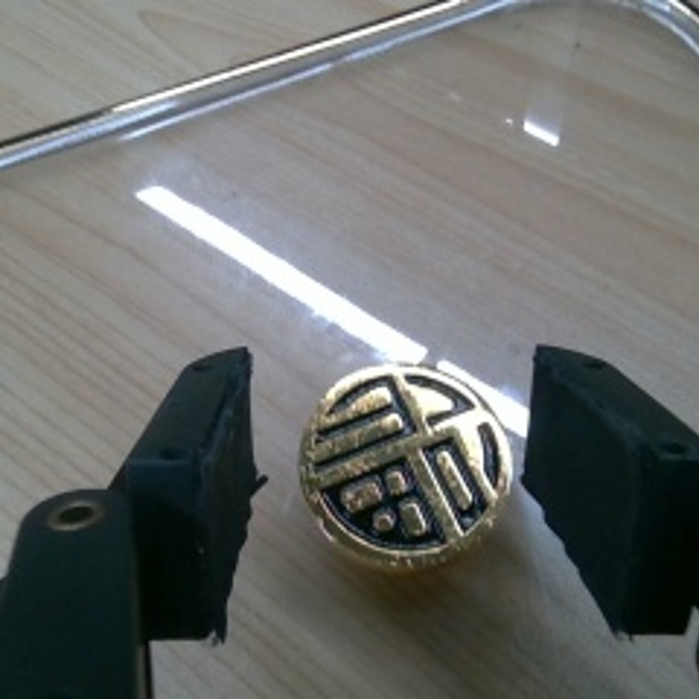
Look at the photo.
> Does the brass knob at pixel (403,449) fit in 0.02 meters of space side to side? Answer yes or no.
No.
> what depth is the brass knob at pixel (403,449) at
10.2 centimeters.
